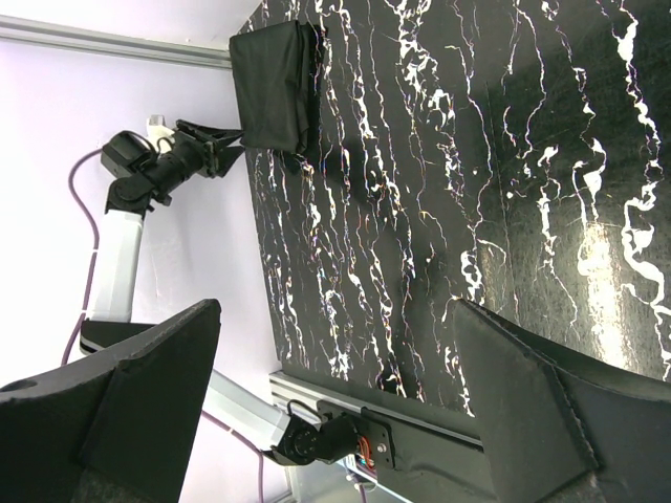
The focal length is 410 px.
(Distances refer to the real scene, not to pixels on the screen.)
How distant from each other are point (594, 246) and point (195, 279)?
2.409 ft

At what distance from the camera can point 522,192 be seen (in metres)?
0.412

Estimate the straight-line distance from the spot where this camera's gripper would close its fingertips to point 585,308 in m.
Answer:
0.326

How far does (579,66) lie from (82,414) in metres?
0.427

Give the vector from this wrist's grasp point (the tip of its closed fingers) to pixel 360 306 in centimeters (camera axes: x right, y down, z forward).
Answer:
(3.4, 6.0, 50.0)

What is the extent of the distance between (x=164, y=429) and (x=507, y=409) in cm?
8.7

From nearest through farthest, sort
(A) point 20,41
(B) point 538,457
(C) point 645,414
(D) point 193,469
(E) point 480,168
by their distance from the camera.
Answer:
(C) point 645,414 < (B) point 538,457 < (E) point 480,168 < (A) point 20,41 < (D) point 193,469

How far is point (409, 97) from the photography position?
1.673ft

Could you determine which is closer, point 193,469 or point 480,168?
point 480,168

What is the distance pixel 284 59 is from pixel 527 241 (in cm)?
49.9

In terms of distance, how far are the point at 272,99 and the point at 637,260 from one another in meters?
0.604

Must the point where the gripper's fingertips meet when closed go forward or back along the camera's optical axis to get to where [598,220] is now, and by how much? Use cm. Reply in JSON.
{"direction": "forward", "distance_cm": 21.1}

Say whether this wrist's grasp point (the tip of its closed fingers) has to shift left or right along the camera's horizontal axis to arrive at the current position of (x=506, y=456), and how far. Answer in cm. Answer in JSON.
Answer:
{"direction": "right", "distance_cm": 4.5}

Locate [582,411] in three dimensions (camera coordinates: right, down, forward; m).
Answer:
(0.043, 0.027, 0.072)

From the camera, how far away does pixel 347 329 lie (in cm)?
68.3

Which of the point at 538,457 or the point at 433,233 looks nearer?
the point at 538,457

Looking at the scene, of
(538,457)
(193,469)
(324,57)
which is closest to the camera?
(538,457)

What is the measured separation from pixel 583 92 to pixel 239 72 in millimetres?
648

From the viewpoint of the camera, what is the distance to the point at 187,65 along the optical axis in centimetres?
87.8

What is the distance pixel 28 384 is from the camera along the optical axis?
0.078 m

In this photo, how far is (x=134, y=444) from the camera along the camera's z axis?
0.089 meters

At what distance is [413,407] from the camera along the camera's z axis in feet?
1.921

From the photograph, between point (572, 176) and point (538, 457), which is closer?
point (538, 457)

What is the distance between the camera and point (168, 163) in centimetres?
69.4

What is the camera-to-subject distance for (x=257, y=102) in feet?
2.521

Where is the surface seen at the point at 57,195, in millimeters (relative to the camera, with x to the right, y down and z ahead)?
(-509, -109, 732)

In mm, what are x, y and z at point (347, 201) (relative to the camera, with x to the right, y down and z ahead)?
(12, -84, 637)
